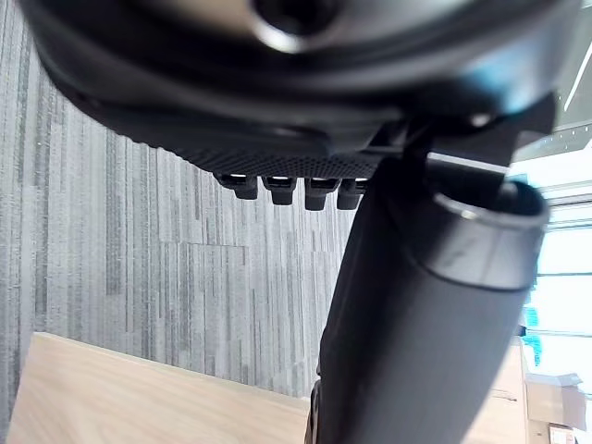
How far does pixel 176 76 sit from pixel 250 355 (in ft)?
3.484

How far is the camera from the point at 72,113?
0.589m

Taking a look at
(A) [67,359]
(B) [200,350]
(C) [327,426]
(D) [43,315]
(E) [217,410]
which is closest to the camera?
(C) [327,426]

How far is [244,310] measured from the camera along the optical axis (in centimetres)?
97.5

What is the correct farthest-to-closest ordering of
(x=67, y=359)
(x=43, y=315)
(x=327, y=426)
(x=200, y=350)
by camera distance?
(x=200, y=350) → (x=43, y=315) → (x=67, y=359) → (x=327, y=426)

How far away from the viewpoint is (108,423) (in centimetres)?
25.4

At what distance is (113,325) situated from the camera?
629mm

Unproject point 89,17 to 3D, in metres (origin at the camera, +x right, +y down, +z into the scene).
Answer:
(-0.031, -0.031, 0.038)

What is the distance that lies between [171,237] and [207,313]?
0.856 ft

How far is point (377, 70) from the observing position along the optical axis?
1.62 inches

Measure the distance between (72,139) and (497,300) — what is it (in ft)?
2.611

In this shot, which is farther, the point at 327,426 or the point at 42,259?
the point at 42,259

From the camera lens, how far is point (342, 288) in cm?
6.0

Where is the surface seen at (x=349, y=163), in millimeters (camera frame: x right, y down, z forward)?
(10, -17, 64)

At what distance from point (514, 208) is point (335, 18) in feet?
0.131

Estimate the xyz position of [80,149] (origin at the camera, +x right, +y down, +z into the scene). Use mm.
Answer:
(-496, -194, 600)

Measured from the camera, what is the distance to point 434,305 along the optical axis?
4.4 centimetres

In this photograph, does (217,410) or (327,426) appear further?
(217,410)

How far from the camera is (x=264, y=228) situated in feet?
3.506

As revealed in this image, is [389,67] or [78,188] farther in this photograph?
[78,188]

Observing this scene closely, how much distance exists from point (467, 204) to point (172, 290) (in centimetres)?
83.8

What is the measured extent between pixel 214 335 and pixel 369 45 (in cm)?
94.8

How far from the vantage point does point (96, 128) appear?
62.6 cm
